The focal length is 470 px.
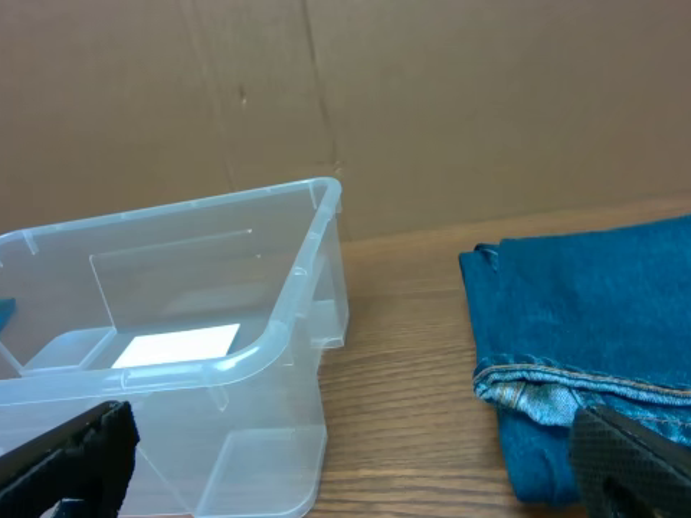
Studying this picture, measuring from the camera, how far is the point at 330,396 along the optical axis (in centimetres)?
38.0

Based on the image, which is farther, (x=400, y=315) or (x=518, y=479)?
(x=400, y=315)

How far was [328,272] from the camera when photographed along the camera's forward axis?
0.39 meters

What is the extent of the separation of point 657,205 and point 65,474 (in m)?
0.66

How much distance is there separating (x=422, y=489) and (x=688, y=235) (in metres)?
0.28

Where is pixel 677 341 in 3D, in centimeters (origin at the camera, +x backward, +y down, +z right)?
(-28.6, 5.2, 20.7)

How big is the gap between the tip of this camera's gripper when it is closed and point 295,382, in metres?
0.16

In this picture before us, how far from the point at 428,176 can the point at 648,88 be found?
272 millimetres

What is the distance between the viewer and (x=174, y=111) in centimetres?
60.9

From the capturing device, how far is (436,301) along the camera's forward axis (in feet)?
1.55

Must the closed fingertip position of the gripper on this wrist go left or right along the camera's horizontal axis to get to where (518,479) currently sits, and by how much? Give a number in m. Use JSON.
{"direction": "right", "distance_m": 0.093}

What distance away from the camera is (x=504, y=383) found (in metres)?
0.27

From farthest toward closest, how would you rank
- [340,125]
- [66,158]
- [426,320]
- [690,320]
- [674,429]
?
[66,158] > [340,125] > [426,320] > [690,320] > [674,429]

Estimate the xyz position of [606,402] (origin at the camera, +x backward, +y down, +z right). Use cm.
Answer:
(-24.1, 7.5, 13.7)

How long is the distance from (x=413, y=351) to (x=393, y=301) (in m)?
0.09

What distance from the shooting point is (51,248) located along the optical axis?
51.1cm

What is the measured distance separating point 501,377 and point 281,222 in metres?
0.27

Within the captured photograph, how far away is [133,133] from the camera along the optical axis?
0.63 metres

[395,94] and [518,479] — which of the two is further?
[395,94]

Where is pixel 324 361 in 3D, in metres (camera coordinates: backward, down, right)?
(-0.423, 0.093, -0.019)

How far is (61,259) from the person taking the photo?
0.52 metres

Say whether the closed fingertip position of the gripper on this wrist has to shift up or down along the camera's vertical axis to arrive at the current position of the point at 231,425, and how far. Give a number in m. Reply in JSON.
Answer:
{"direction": "down", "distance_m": 0.049}

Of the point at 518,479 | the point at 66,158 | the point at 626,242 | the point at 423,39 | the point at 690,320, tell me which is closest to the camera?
the point at 518,479

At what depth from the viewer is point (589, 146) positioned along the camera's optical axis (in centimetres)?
56.9

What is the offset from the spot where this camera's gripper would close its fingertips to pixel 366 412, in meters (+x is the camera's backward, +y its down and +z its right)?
(-0.262, 0.083, 0.015)

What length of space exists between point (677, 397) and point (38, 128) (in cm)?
75.9

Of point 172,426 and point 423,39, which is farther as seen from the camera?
point 423,39
